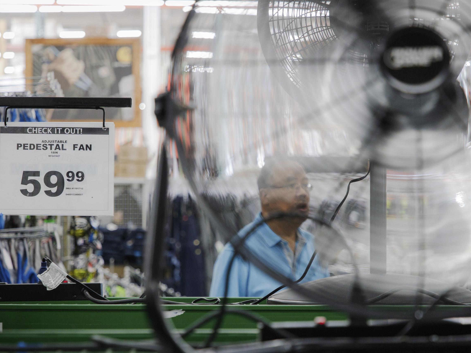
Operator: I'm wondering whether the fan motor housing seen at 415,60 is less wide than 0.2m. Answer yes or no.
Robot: Yes.
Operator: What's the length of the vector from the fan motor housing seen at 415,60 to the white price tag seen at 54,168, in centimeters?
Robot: 105.1cm.
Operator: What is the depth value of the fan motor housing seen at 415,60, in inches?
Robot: 34.4in.
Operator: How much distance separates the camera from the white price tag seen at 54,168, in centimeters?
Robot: 165.6cm.
